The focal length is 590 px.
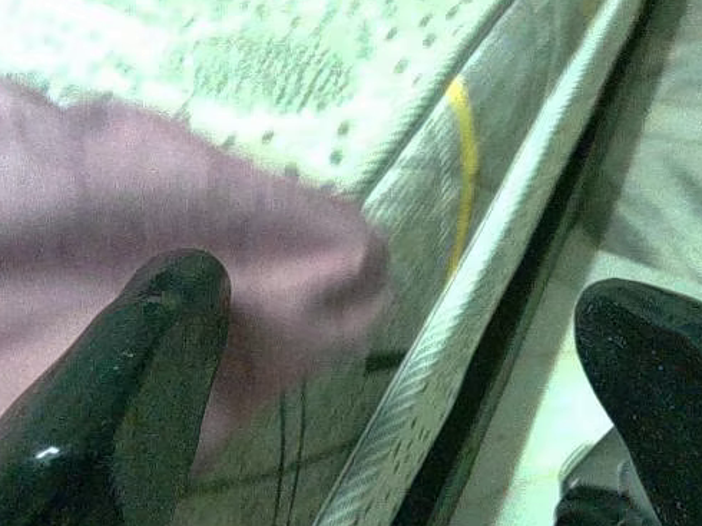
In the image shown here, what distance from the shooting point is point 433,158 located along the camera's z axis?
241 mm

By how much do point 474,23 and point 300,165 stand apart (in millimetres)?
139

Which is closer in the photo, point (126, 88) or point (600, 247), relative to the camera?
point (126, 88)

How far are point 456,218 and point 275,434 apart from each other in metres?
0.136

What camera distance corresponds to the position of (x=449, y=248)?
0.827ft

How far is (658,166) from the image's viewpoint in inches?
34.11

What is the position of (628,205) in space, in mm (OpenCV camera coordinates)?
(402, -83, 821)

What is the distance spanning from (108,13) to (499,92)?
0.223 meters

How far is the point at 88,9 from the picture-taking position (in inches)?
13.13

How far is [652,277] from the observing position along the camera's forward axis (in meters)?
0.738

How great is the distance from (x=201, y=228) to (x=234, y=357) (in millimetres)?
25

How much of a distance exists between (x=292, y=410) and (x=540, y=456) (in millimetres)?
505

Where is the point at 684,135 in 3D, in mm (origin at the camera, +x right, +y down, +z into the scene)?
(539, -206, 909)

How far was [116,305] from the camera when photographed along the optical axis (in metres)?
0.077

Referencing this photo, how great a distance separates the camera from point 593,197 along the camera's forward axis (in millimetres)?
835

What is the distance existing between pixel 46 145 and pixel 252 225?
40 mm

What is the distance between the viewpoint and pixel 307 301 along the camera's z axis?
0.114 meters

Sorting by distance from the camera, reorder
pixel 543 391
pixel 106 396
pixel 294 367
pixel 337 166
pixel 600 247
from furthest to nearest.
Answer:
1. pixel 600 247
2. pixel 543 391
3. pixel 337 166
4. pixel 294 367
5. pixel 106 396

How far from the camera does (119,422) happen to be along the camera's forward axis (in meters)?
0.062

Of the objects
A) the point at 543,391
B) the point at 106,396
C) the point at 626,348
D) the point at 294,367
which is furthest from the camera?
the point at 543,391

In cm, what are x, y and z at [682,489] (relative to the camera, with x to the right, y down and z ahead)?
(4.2, 2.9, 7.2)

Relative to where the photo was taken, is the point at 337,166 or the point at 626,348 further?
the point at 337,166

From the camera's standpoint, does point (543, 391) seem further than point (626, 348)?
Yes
